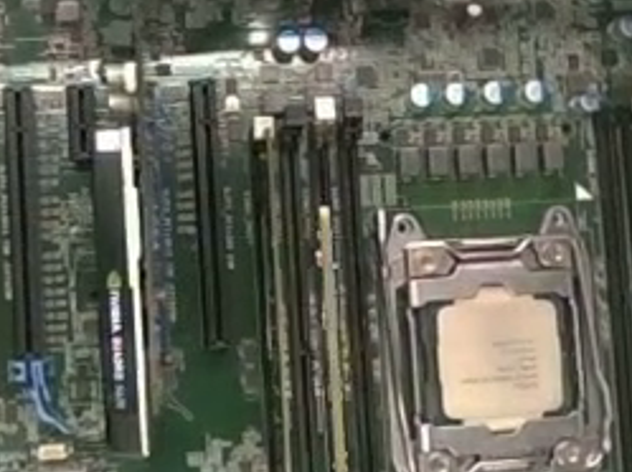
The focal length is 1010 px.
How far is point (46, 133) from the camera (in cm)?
33.9
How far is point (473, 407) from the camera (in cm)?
34.3
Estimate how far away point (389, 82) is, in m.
0.355
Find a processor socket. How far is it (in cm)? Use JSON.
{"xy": [498, 386], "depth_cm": 34.4}
